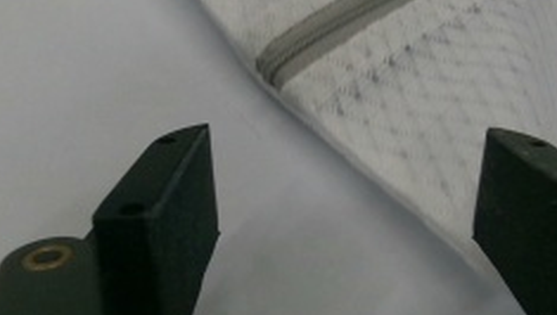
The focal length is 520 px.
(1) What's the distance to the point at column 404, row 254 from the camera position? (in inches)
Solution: 4.9in from the camera.
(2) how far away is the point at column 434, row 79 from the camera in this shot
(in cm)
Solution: It's about 14.0cm away.
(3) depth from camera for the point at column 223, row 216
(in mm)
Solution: About 132mm.
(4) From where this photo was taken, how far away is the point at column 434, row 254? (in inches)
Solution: It's roughly 4.9in from the lens.
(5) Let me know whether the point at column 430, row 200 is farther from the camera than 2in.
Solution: Yes.
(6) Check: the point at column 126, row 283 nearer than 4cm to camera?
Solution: No.
